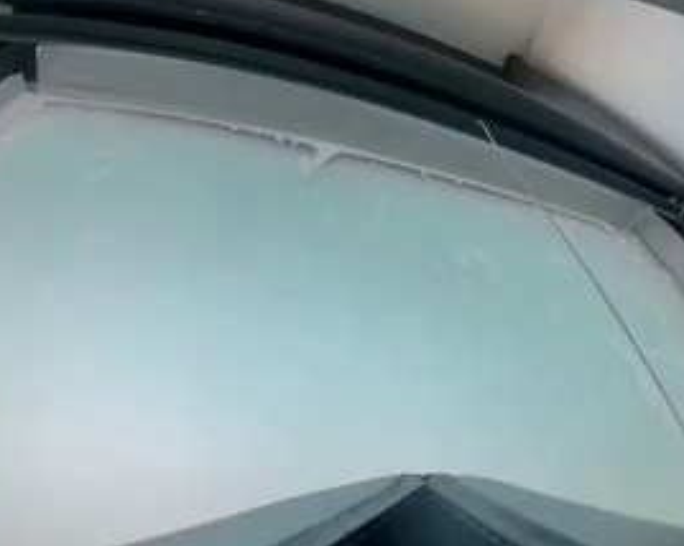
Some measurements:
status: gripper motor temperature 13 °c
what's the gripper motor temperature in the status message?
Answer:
13 °c
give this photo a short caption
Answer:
pale surface with a raised grey edge
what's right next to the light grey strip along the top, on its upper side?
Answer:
a dark, curved band runs along the upper side of the light grey strip.
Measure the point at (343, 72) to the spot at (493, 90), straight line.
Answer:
14.4 cm
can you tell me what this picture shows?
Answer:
a close, slightly blurry view of a smooth pale blue-green surface with a raised light grey edge, a thin line on the right and a dark pointed shape at the bottom.
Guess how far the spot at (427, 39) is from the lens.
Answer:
92.0 cm
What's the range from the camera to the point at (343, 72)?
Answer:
28.9 cm
